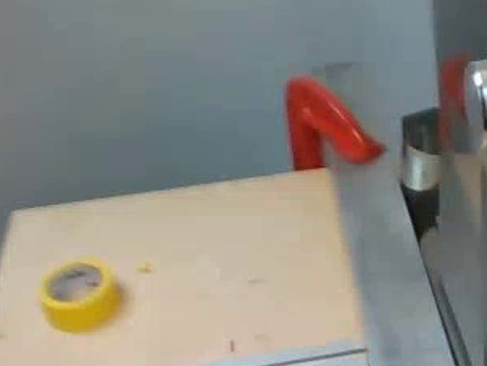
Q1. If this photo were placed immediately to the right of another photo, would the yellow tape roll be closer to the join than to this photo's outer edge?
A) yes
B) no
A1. A

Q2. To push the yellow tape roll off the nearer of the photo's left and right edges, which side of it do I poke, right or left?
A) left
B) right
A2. B

